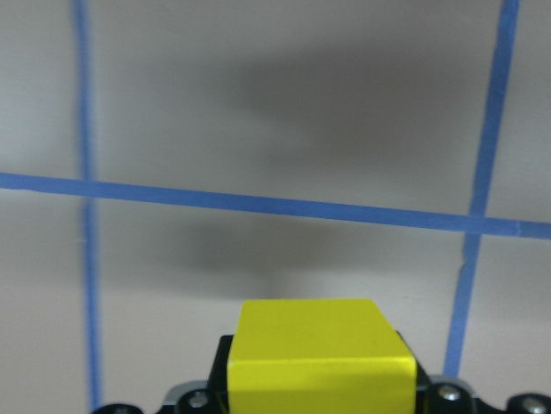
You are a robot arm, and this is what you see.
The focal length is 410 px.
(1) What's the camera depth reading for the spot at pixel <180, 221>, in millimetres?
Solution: Around 261 mm
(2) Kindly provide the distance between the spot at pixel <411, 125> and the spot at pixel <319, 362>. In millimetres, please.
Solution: Around 168 mm
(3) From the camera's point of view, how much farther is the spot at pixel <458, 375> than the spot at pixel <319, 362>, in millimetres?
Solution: Around 149 mm
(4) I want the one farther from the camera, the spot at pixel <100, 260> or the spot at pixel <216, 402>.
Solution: The spot at pixel <100, 260>
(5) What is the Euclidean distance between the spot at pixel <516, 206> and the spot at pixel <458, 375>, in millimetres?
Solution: Around 115 mm
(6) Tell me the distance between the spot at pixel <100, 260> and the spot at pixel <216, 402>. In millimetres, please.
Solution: Around 188 mm
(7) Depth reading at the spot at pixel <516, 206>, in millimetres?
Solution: Around 244 mm
